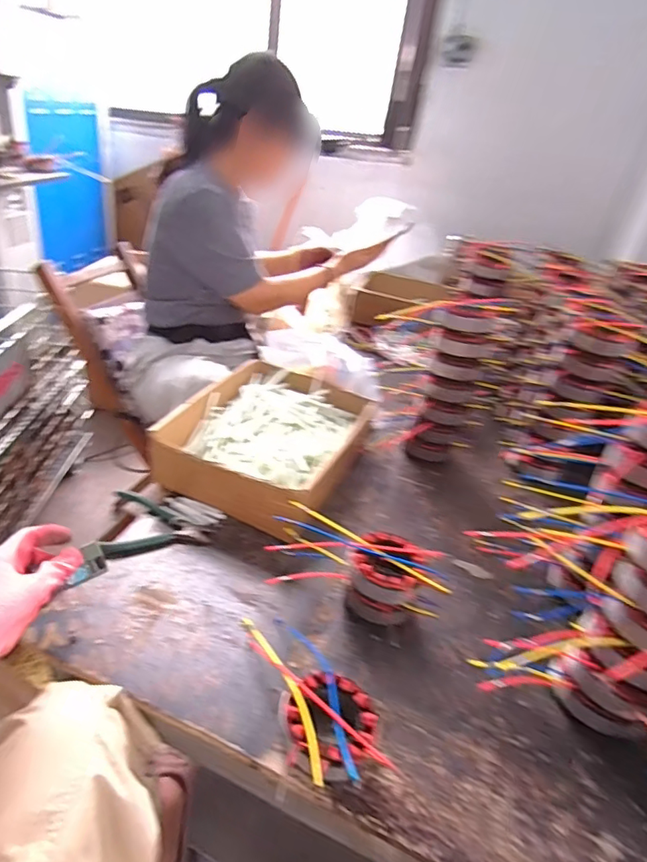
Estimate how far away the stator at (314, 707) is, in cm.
51.4
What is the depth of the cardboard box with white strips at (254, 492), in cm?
82.4
